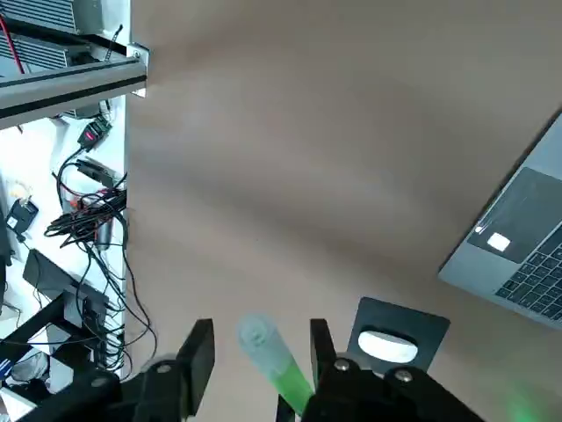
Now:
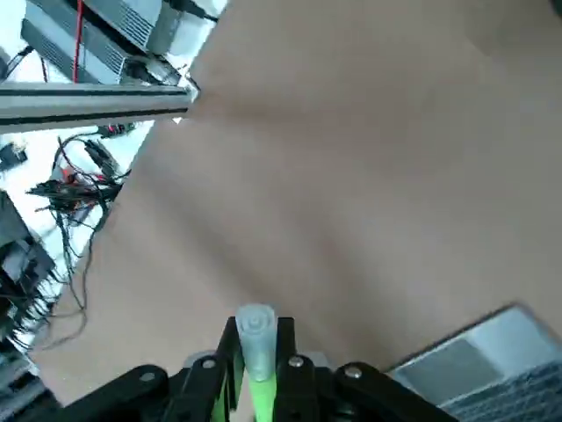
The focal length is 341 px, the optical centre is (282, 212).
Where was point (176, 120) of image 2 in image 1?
[140, 94]
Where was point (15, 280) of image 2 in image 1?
[80, 325]
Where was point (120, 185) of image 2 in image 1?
[125, 190]
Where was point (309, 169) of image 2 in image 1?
[287, 73]
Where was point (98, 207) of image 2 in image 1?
[115, 220]
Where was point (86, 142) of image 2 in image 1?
[76, 163]
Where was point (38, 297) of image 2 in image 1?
[107, 333]
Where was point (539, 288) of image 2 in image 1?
out of view
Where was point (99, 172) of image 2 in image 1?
[101, 187]
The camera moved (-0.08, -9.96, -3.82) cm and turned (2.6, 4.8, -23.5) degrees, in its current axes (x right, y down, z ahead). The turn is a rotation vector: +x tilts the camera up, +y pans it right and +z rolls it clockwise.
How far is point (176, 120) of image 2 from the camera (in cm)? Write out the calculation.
In image 1: (140, 94)
Lens distortion: small
Without the rotation = (140, 94) rotated by (-2.6, -4.8, 23.5) degrees = (167, 54)
Parallax in y = 54 − 120 = -66 px
Pixels from centre = 54 − 212 = -158 px
Depth = (focal length × move down − pixels from centre × move ahead) ÷ parallax = (341 × (-9.96) − (-158) × (-3.82)) ÷ (-66) = (-3396.36 − 603.56) ÷ (-66) = -3999.92 ÷ (-66) = 60.6 cm
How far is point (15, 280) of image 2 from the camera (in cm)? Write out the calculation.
In image 1: (80, 325)
Lens distortion: small
Without the rotation = (80, 325) rotated by (-2.6, -4.8, 23.5) degrees = (3, 246)
Parallax in y = 246 − 280 = -34 px
Pixels from centre = 246 − 212 = 34 px
Depth = (focal length × move down − pixels from centre × move ahead) ÷ parallax = (341 × (-9.96) − 34 × (-3.82)) ÷ (-34) = (-3396.36 − (-129.88)) ÷ (-34) = -3266.48 ÷ (-34) = 96.1 cm
